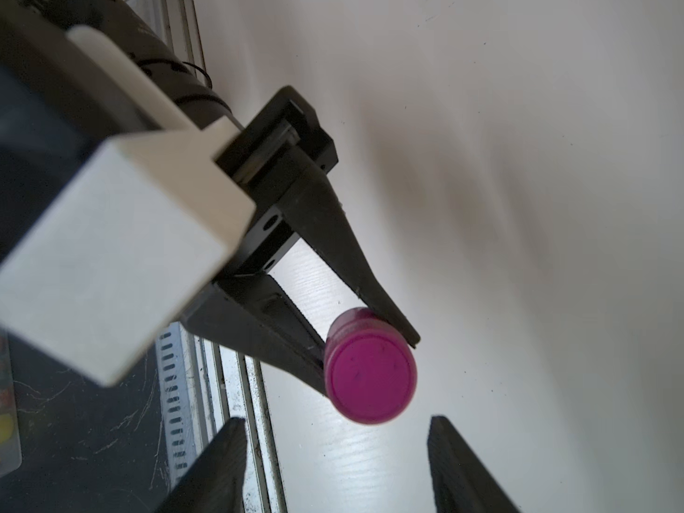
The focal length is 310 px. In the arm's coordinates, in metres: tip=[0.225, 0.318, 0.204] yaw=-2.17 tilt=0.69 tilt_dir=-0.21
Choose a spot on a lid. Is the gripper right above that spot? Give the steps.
Lid: at (371, 380)
Where the gripper would land: (350, 419)
Gap right in the image ~ 0.008 m
Gap up in the image ~ 0.014 m
Image right, in the arm's axes = (cos(yaw), sin(yaw)) = (cos(-2.17), sin(-2.17)) = (-0.564, -0.826)
Image up, in the arm's axes = (-sin(yaw), cos(yaw)) = (0.826, -0.564)
Move = gap right * image right + gap up * image up = 0.008 * (-0.564, -0.826) + 0.014 * (0.826, -0.564) = (0.007, -0.015) m
New position = tip + move = (0.225, 0.318) + (0.007, -0.015) = (0.232, 0.303) m
Length of the move = sqrt(0.007**2 + (-0.015)**2) = 0.017 m
Lined up (within 0.02 m)? 0.017 < 0.02, so yes
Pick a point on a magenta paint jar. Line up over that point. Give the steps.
Magenta paint jar: at (346, 323)
Where the gripper would land: (350, 419)
Gap right in the image ~ -0.003 m
Gap up in the image ~ 0.033 m
Image right, in the arm's axes = (cos(yaw), sin(yaw)) = (cos(-2.17), sin(-2.17)) = (-0.564, -0.826)
Image up, in the arm's axes = (-sin(yaw), cos(yaw)) = (0.826, -0.564)
Move = gap right * image right + gap up * image up = -0.003 * (-0.564, -0.826) + 0.033 * (0.826, -0.564) = (0.029, -0.016) m
New position = tip + move = (0.225, 0.318) + (0.029, -0.016) = (0.254, 0.302) m
Length of the move = sqrt(0.029**2 + (-0.016)**2) = 0.033 m
Already lined up (within 0.02 m)? 0.033 >= 0.02, so no
